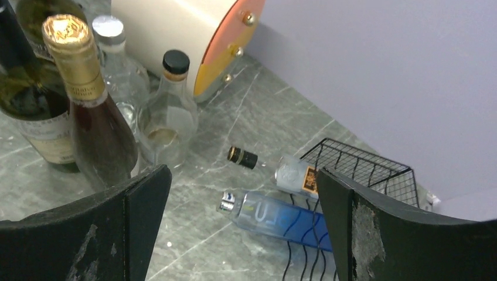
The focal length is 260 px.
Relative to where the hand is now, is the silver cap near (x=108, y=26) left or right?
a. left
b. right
a. left

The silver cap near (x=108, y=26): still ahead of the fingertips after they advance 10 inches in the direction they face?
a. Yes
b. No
b. No

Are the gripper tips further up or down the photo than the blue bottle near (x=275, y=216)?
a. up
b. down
a. up

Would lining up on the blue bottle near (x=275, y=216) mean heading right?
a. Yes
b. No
a. Yes

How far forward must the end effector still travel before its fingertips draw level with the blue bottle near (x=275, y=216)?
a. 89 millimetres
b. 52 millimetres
a. 89 millimetres

